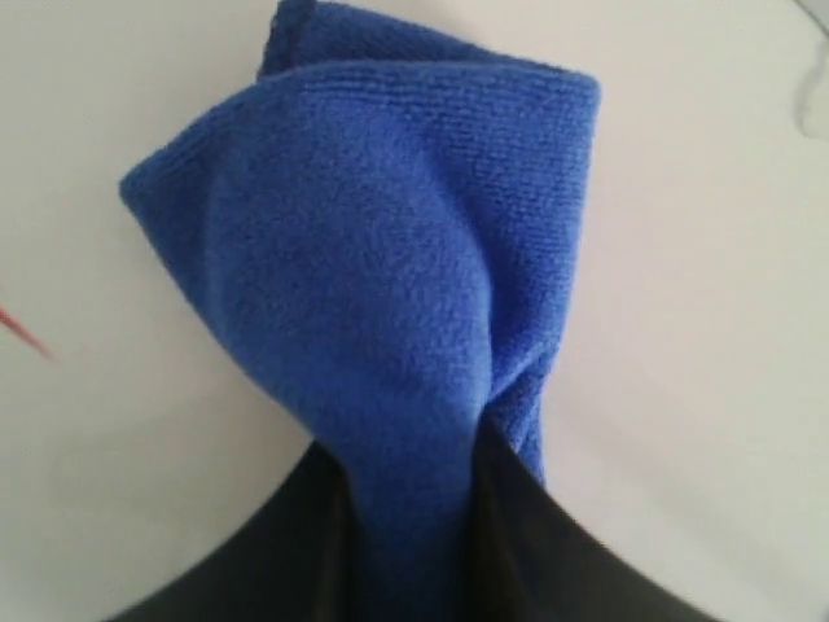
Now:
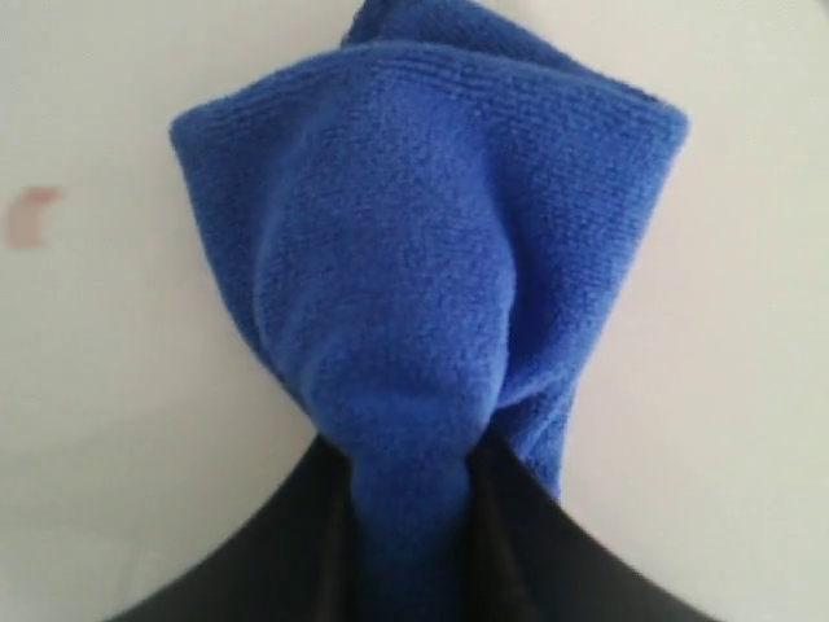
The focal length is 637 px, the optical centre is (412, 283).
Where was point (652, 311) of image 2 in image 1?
hidden
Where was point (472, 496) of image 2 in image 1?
on the gripper
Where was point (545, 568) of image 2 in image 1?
on the gripper
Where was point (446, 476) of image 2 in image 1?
on the gripper
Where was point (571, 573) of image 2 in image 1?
on the gripper
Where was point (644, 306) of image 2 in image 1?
hidden
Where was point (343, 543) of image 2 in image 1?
on the gripper
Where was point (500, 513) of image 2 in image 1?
on the gripper
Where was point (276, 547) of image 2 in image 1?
on the gripper
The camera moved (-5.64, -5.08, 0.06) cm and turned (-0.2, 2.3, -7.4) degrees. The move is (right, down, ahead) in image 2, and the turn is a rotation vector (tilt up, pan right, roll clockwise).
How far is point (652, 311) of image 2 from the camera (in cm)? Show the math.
Same point in image 1: hidden, so can't triangulate
Estimated depth ≈ 14.8 cm
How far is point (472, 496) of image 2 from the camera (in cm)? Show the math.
Same point in image 1: it moves with the camera, so can't triangulate
Estimated depth ≈ 8.7 cm
